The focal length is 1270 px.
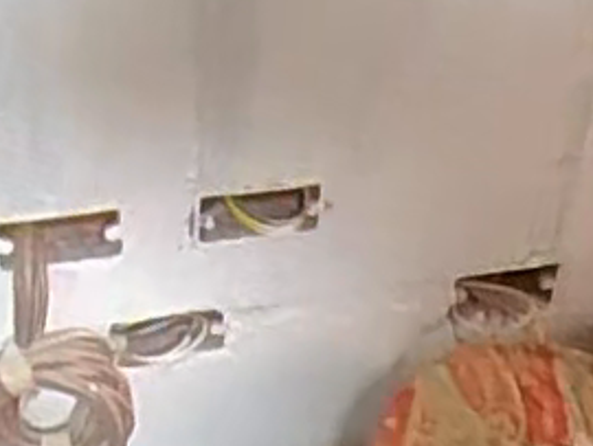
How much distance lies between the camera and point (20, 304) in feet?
3.327

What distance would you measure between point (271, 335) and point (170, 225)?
0.549 feet

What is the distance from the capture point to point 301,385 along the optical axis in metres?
1.177

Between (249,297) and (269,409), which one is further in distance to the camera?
(269,409)

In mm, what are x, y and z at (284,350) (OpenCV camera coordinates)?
(-11, 112, 1124)

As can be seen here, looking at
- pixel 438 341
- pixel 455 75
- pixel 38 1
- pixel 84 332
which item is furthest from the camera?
pixel 438 341

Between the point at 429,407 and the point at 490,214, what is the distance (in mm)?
167

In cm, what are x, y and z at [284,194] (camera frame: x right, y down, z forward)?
(-0.9, -2.2, 99.1)

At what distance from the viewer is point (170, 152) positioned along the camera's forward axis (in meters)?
0.946

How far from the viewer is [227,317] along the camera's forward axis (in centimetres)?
107.5

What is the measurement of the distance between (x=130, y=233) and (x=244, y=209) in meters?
0.091

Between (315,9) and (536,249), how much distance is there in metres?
0.338

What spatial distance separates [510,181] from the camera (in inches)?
40.57

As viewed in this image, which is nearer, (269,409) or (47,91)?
(47,91)

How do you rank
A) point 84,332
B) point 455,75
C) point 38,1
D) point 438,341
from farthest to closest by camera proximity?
point 438,341 > point 84,332 > point 455,75 > point 38,1

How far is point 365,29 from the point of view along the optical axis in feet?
2.952

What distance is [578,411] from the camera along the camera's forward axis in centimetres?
101.2

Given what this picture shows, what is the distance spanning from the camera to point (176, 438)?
1.184 m

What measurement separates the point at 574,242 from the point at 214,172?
339 millimetres

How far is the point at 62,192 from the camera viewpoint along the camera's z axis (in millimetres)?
945

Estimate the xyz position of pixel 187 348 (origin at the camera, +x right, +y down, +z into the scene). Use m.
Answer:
(-0.093, 0.107, 1.086)

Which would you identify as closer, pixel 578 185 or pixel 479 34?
pixel 479 34

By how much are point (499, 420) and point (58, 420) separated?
375 millimetres
